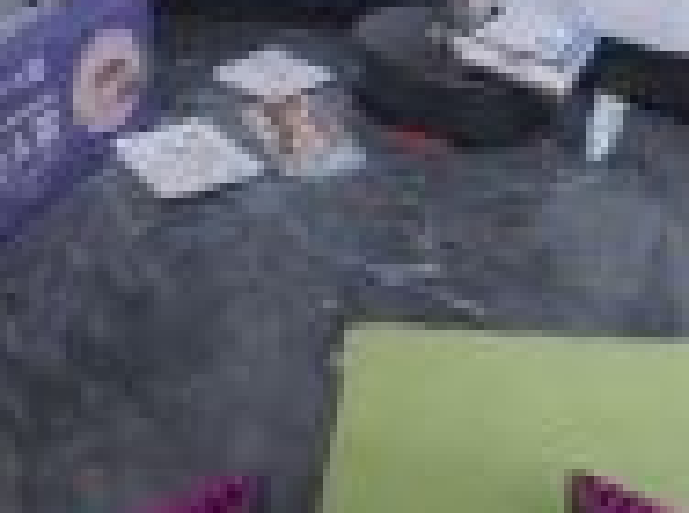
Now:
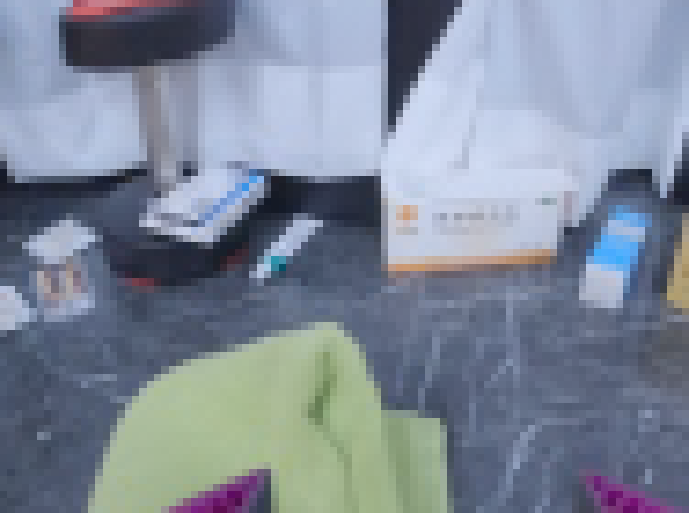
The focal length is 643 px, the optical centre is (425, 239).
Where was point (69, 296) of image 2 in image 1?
[313, 146]
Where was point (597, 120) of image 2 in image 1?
out of view
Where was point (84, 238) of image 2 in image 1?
[310, 75]
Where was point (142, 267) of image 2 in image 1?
[430, 117]
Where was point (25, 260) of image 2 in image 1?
[224, 91]
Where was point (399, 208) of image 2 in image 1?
out of view
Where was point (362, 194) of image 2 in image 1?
out of view
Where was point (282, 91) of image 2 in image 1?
out of view
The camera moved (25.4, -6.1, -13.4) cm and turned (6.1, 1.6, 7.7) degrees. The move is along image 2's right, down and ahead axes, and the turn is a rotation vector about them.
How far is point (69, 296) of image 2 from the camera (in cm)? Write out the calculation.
In image 1: (313, 146)
Lens distortion: too large to triangulate
Depth ≈ 55.0 cm
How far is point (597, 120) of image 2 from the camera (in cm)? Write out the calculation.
In image 1: out of view, so can't triangulate
Depth ≈ 59.6 cm
